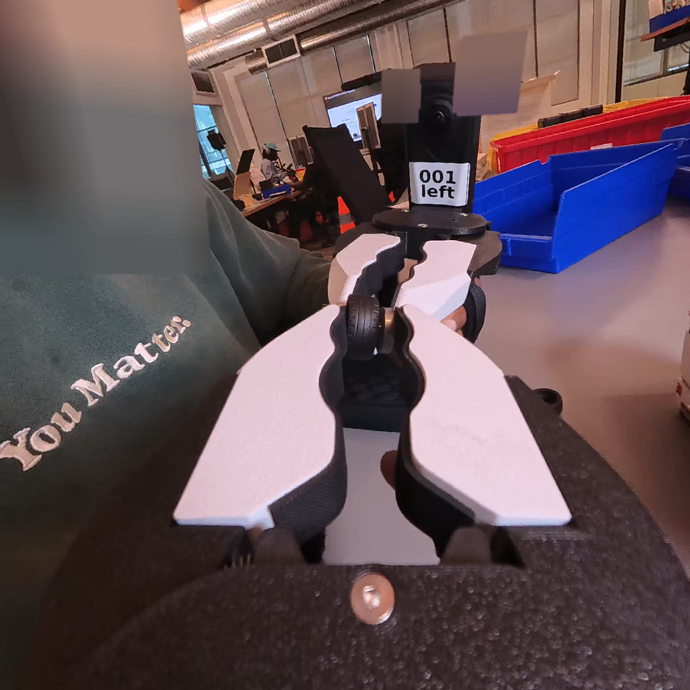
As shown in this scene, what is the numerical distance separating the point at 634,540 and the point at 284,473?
0.196ft

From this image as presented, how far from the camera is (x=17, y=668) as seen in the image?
0.151m

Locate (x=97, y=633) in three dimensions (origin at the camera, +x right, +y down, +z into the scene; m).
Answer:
(-0.032, 0.038, 0.053)

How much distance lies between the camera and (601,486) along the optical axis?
0.215 feet

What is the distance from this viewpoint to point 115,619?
0.054 m

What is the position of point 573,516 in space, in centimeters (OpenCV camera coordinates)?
(3.9, 2.9, 6.1)

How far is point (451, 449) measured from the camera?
7.4 centimetres

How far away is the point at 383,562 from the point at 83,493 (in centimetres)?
15.4

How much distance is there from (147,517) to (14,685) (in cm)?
15.1

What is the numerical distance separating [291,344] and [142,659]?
0.071 metres

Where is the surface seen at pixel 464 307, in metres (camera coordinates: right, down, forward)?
(0.076, -0.023, 0.227)

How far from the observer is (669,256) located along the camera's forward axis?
16.37 inches

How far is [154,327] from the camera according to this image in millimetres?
247

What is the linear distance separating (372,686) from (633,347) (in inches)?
13.85

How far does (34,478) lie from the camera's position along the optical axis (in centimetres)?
17.5

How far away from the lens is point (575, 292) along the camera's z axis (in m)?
0.402

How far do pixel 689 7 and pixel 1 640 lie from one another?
432.4cm

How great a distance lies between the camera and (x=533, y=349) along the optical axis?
1.089ft
